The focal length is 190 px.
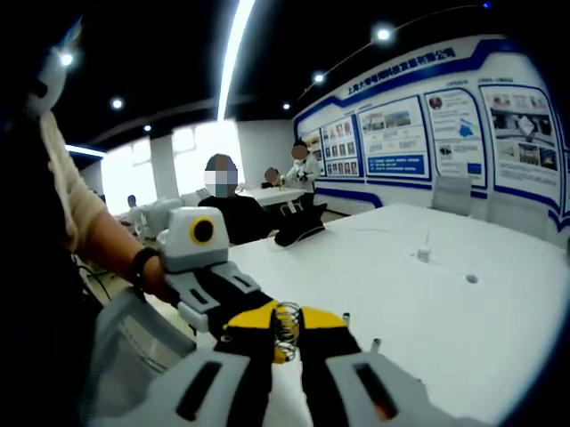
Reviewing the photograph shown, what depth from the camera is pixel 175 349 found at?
0.225 meters

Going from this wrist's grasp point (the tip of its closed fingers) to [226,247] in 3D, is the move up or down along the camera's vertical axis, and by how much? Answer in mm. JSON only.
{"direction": "up", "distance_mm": 31}

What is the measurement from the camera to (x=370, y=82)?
6.670 ft

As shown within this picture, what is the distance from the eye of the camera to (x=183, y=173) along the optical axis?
4006mm

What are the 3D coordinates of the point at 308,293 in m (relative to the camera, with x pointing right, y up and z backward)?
(0.047, -0.166, -0.402)

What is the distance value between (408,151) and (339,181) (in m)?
1.720

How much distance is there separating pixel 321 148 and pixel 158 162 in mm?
3967

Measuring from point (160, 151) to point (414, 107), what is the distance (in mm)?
5186

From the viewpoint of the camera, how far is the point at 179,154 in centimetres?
388.4

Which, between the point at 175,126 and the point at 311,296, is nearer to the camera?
the point at 311,296

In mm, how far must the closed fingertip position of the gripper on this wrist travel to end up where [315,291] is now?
302

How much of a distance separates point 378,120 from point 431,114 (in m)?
0.886

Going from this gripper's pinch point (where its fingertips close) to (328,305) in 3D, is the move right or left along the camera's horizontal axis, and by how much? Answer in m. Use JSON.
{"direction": "right", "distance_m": 0.078}

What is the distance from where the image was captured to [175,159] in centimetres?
386.5

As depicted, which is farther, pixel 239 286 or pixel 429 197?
pixel 429 197

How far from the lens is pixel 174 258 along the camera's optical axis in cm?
15.0

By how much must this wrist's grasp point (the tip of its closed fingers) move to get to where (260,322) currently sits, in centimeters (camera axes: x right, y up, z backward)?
(-1.8, 1.2, 4.4)

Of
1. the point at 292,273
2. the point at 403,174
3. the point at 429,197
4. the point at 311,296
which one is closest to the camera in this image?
the point at 311,296

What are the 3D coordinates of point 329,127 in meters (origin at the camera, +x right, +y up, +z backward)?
(0.833, 1.847, -3.333)

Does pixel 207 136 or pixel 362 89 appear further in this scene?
pixel 207 136

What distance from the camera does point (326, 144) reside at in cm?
362.0

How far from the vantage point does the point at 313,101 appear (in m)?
3.592

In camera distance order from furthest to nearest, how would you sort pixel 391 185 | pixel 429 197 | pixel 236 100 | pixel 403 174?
pixel 236 100, pixel 391 185, pixel 403 174, pixel 429 197

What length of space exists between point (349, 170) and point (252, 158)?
258.3cm

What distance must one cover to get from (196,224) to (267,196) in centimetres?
216.4

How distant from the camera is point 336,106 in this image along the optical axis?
9.684 feet

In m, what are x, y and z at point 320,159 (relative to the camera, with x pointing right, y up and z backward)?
(0.717, 1.359, -3.987)
